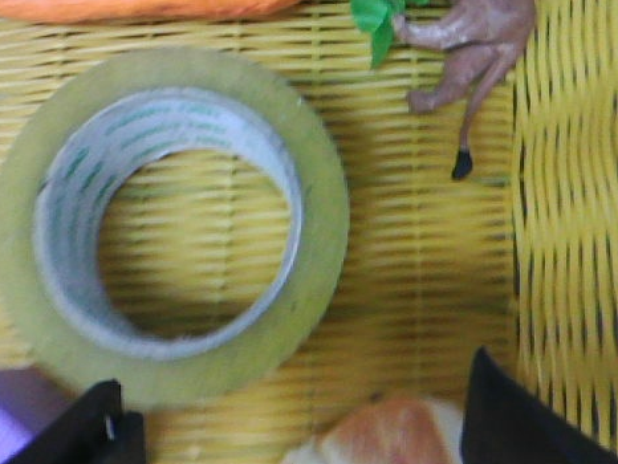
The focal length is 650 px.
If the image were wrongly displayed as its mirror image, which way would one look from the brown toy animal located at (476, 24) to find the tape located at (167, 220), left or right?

right

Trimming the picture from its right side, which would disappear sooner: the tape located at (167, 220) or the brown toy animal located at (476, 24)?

the brown toy animal

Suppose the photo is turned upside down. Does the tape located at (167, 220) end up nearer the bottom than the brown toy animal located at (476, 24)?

no

